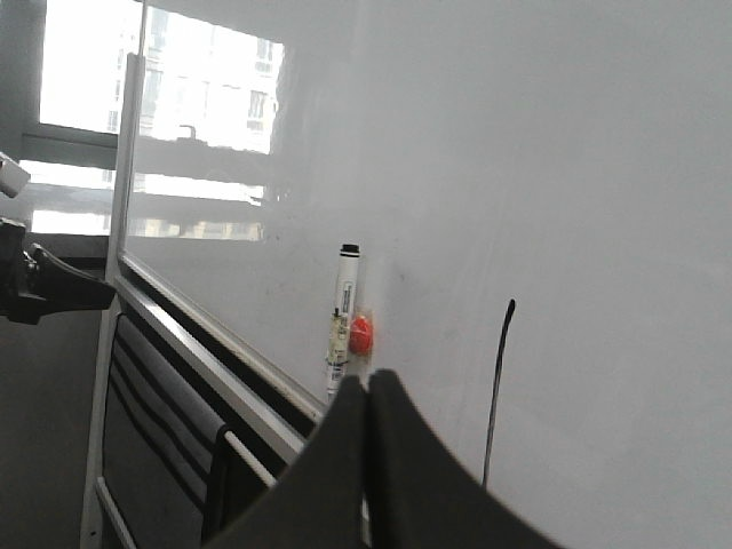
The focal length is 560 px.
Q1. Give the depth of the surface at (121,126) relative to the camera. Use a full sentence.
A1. In this image, the depth of the surface at (121,126) is roughly 34.3 inches.

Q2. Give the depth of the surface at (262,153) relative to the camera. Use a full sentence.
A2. In this image, the depth of the surface at (262,153) is roughly 22.2 inches.

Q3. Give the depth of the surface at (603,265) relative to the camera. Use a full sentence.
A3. In this image, the depth of the surface at (603,265) is roughly 11.2 inches.

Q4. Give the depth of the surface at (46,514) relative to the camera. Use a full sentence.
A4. In this image, the depth of the surface at (46,514) is roughly 40.1 inches.

